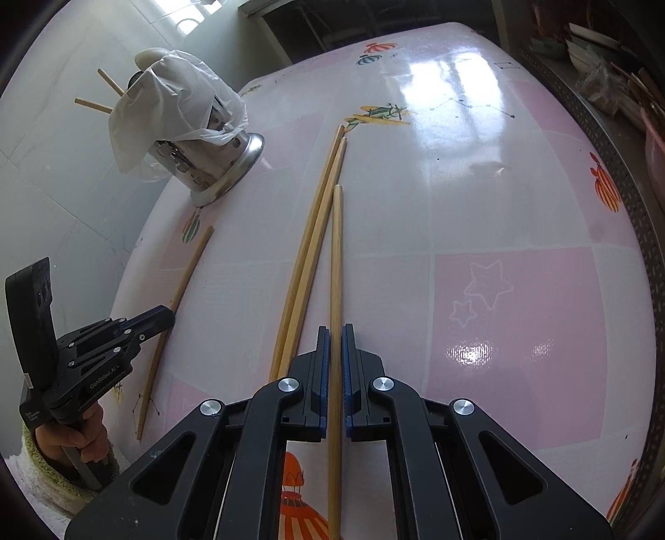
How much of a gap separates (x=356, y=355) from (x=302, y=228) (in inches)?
4.10

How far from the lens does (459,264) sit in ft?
0.39

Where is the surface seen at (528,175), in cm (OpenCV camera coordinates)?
(11.8, -6.1, 11.8)

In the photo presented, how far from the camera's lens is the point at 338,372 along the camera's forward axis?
11.8 cm

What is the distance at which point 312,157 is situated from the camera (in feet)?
0.68

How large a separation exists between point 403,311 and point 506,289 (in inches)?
2.07

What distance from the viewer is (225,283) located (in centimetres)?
18.4

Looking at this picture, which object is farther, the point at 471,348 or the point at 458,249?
the point at 458,249

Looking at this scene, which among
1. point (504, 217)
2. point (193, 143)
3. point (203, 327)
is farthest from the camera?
point (193, 143)

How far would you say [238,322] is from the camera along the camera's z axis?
0.16 meters

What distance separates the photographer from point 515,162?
12.6cm

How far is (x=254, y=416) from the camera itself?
0.204 feet

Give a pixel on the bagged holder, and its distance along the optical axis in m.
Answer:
(212, 165), 0.228 m

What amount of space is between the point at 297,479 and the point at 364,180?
7.48 inches

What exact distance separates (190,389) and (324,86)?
386 millimetres

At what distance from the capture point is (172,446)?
0.05 metres

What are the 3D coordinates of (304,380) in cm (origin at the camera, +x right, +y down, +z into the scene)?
(-1.3, 3.8, 8.5)

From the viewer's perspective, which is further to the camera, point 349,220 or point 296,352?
point 349,220
